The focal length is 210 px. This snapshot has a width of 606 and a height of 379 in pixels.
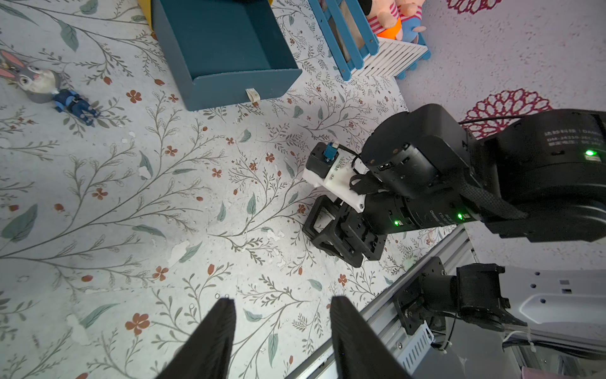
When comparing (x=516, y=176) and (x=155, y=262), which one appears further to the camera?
(x=155, y=262)

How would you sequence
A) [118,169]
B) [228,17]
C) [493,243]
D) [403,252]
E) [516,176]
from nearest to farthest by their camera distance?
[516,176] < [118,169] < [228,17] < [403,252] < [493,243]

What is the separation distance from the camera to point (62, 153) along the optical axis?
0.720ft

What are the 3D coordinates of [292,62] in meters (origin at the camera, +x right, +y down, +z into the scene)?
(0.008, -0.196, 0.355)

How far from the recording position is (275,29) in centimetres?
36.5

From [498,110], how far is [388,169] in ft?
1.98

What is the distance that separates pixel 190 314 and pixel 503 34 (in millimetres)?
840

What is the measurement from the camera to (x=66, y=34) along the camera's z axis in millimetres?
249

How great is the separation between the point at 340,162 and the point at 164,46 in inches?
10.88

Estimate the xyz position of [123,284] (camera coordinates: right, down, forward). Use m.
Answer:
(-0.168, 0.093, 0.217)

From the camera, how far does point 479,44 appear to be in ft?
1.79

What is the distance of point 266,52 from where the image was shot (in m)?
0.39

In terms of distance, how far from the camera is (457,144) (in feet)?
0.55

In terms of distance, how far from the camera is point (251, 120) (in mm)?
349

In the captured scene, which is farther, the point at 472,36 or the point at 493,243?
the point at 493,243

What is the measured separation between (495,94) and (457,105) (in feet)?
0.26

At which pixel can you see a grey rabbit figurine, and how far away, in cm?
(39, 82), 20.3 cm

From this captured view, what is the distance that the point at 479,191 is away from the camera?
0.555 feet
